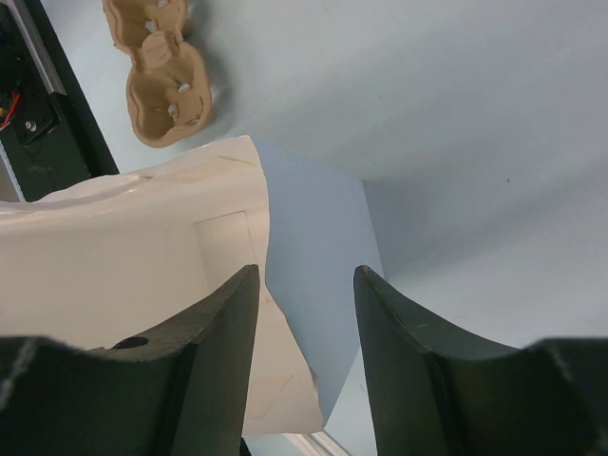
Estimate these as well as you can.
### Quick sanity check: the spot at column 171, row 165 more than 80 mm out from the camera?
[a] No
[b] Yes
b

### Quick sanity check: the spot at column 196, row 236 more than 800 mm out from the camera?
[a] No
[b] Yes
a

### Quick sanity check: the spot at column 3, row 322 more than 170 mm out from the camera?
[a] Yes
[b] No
a

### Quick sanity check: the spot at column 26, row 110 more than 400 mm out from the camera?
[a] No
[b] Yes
b

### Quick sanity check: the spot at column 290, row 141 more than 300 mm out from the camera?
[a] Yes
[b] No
a

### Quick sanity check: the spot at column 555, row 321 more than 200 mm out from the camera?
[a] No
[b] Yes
b

